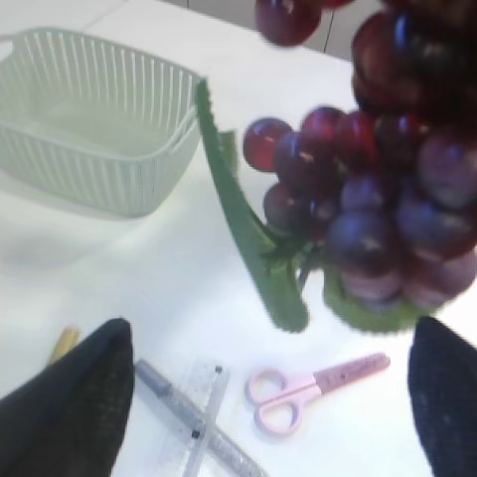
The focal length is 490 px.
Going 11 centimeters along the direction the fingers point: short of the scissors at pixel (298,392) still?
yep
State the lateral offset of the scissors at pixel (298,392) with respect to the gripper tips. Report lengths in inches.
1 to the right
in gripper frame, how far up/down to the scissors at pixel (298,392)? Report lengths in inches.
7 down
